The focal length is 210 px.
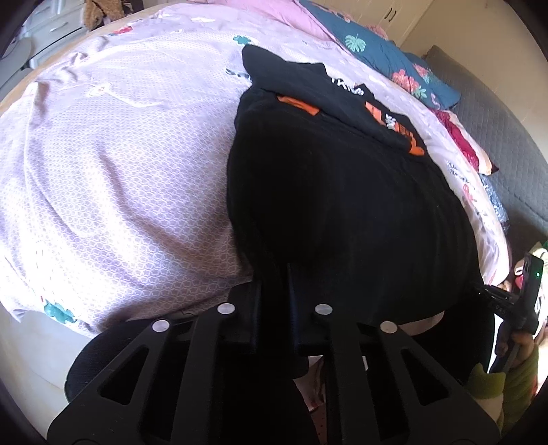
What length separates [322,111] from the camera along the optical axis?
246 mm

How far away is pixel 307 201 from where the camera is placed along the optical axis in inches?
5.54

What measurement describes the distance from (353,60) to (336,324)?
2.693 ft

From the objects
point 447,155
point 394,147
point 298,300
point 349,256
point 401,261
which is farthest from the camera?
point 447,155

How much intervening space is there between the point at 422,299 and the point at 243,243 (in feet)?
0.607

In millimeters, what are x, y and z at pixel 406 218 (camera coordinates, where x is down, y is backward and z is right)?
(1, -199, 146)

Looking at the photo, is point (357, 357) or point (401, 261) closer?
point (357, 357)

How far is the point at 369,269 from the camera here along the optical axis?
15.0 cm

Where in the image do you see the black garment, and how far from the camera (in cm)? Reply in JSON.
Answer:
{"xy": [343, 205], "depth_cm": 15.8}

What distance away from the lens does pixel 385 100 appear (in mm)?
477

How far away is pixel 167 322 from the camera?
0.066 metres

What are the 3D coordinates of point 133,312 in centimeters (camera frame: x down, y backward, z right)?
(5.4, -9.1, -8.0)

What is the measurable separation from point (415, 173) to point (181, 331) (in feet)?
1.133

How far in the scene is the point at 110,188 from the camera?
0.358 feet

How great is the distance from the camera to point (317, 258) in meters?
0.132

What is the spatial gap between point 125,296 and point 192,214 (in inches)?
2.65

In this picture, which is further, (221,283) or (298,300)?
(221,283)

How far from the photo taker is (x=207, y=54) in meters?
0.247
